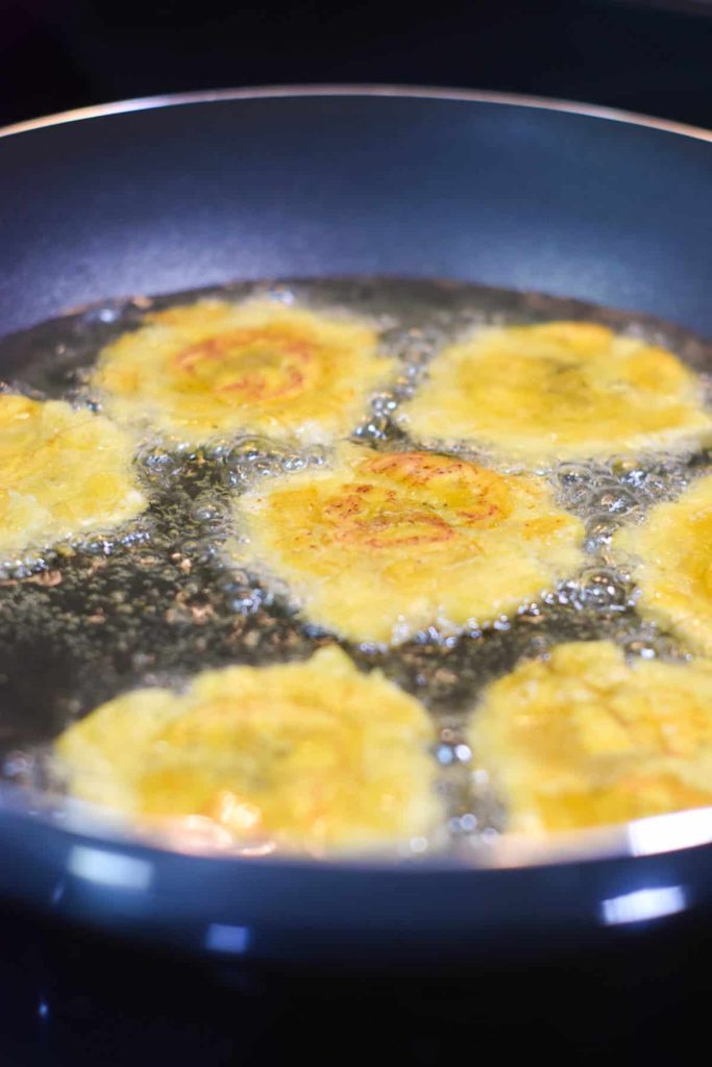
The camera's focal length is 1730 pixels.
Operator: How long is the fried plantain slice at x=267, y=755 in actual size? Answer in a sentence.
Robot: Based on the photo, the length of the fried plantain slice at x=267, y=755 is estimated at 7.2 cm.
